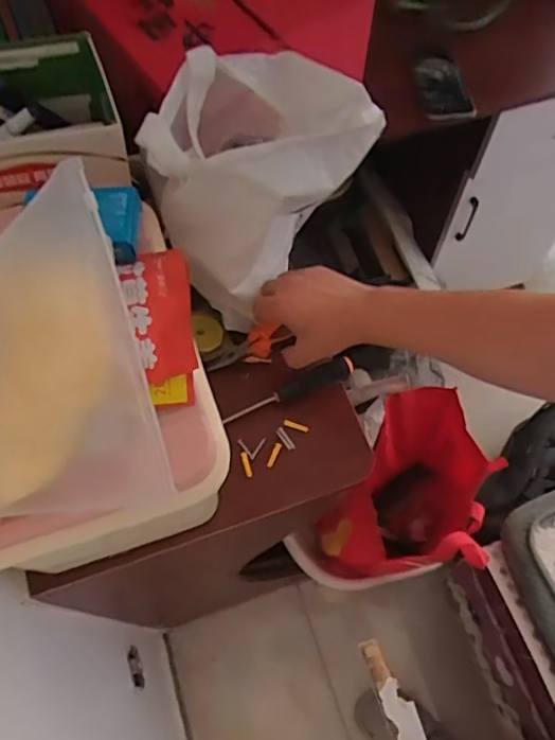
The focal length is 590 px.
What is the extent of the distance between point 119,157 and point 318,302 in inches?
9.71

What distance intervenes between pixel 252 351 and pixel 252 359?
1.25 inches

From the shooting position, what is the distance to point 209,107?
669 millimetres

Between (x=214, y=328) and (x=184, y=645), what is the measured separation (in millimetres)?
962

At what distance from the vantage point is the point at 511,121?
95.1 centimetres

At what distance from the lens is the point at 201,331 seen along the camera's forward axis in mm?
711

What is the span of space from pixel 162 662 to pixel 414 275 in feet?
3.262

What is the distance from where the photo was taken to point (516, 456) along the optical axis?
136.7 centimetres

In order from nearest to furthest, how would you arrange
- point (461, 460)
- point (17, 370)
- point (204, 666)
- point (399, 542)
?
point (17, 370) → point (461, 460) → point (399, 542) → point (204, 666)

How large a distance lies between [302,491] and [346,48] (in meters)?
0.708

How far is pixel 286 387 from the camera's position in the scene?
696 millimetres

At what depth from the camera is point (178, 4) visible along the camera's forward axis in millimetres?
733

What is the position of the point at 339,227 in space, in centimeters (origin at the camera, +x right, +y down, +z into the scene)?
(13.4, -30.9, 127.9)

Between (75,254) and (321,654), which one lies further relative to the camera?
(321,654)

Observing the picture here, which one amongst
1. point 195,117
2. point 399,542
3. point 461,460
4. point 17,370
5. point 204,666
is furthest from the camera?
point 204,666

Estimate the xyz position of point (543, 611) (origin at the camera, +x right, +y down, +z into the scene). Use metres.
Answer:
(0.424, 0.383, 0.939)

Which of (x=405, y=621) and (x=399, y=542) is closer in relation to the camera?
(x=399, y=542)

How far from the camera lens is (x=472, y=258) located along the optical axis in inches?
53.97

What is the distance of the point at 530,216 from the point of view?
1328 mm

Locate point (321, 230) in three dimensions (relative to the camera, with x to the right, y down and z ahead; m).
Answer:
(0.095, -0.302, 1.280)

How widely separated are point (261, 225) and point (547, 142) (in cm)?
74.4

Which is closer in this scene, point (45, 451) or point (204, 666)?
point (45, 451)

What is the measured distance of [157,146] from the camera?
521mm
